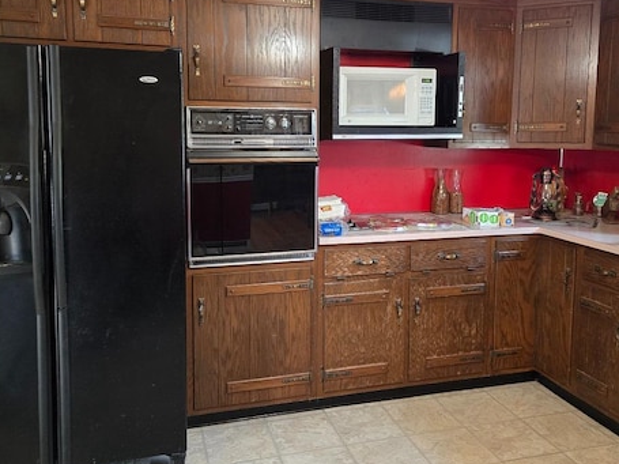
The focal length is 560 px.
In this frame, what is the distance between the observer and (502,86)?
3.21 meters

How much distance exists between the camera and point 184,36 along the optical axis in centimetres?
251

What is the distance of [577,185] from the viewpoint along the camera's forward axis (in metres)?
3.64

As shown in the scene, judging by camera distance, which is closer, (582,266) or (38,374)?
(38,374)

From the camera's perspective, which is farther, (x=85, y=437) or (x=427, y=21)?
(x=427, y=21)

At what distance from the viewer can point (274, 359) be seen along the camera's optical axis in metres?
2.84

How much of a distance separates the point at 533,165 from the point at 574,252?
962mm

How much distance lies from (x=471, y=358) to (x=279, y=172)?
152cm

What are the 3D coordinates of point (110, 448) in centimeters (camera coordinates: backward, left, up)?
(-234, 80, -87)

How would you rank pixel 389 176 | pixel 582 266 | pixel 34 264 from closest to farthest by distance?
1. pixel 34 264
2. pixel 582 266
3. pixel 389 176

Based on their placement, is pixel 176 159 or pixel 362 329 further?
pixel 362 329

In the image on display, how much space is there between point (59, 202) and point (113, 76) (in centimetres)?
52

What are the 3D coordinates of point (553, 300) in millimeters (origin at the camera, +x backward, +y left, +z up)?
(-3085, -1326, -367)

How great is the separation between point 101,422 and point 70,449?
15cm

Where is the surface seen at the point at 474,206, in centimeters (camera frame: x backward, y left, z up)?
(-363, -106, 17)

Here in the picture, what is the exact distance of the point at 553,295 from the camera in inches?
121

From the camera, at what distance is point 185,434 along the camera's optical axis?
2428mm

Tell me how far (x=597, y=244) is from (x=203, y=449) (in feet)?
6.86

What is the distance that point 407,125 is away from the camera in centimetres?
295

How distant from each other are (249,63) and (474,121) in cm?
137

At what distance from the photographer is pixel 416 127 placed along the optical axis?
9.75 feet

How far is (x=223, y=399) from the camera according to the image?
2.80 metres

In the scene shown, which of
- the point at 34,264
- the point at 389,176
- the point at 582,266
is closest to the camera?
the point at 34,264
